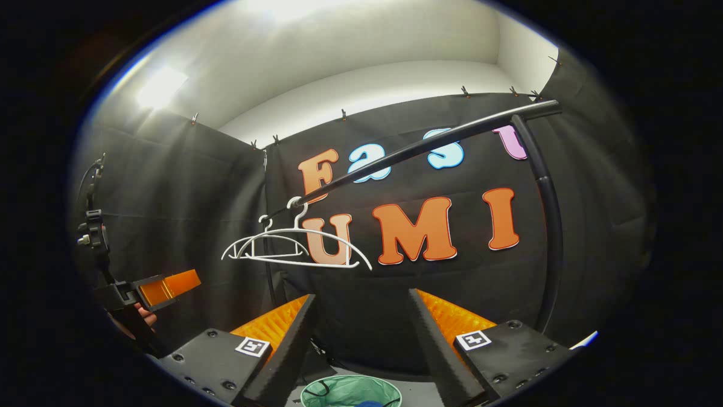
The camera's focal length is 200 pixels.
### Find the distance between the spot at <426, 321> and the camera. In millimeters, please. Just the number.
93

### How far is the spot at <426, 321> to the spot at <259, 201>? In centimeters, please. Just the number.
116.4

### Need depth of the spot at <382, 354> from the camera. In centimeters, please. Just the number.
78.8

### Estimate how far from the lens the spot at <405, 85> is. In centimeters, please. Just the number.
127.0

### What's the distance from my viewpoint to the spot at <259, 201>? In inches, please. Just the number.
41.5

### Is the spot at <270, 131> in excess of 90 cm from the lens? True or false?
True

